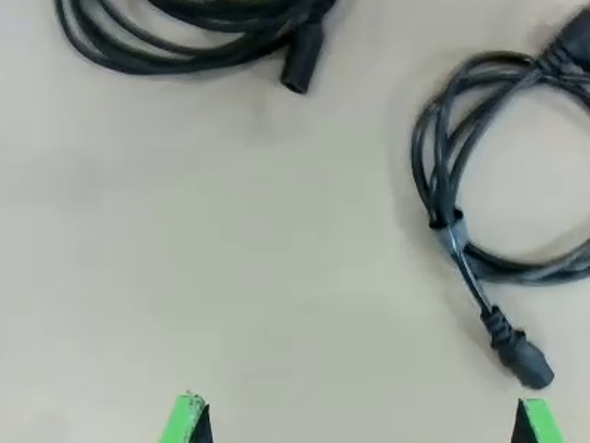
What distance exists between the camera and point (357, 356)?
0.278 m

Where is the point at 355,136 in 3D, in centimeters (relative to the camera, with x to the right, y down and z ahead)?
(3.0, -4.3, 26.2)

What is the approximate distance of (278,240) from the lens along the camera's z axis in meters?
0.263

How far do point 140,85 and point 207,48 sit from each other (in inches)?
1.41

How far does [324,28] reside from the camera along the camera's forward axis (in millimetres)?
252

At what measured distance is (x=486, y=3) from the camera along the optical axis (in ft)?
0.861

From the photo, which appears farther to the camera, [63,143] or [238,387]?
[238,387]

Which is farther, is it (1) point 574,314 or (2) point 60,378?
(1) point 574,314

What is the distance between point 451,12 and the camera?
26.0 cm

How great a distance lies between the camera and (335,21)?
0.253 m

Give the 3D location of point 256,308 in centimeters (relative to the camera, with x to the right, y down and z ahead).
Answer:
(-2.0, 4.3, 26.6)

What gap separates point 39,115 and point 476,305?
0.822 feet

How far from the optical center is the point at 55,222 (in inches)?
9.66

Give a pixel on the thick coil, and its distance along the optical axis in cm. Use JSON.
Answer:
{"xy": [299, 63], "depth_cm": 24.1}

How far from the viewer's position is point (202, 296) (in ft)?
0.857

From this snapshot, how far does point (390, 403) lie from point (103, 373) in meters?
0.158

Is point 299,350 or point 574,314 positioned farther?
point 574,314

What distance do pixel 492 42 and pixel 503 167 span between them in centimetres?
6.9
